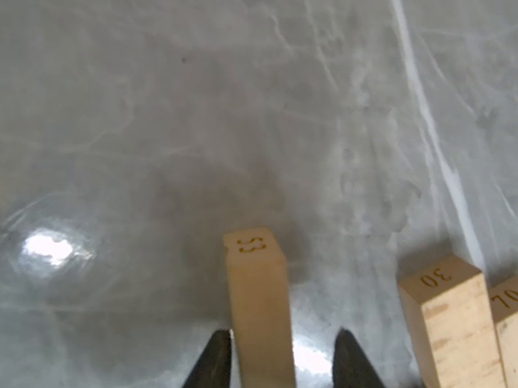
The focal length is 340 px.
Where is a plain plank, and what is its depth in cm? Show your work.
Location: (256, 292)
Edges: (235, 350), (292, 345)
Apparent span = √((292 − 235)² + (350 − 345)²) = 57 px
True span ≈ 1.5 cm
Depth = focal length × true span ÷ apparent span = 340 × 1.5 ÷ 57 = 8.9 cm
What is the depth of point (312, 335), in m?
0.117
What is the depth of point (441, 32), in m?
0.112
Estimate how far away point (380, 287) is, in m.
0.121
